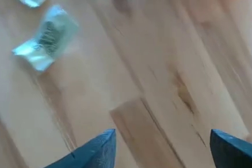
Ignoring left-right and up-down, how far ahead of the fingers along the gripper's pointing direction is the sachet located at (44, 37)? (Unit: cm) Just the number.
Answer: 9.6
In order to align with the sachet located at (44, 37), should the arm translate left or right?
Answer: left
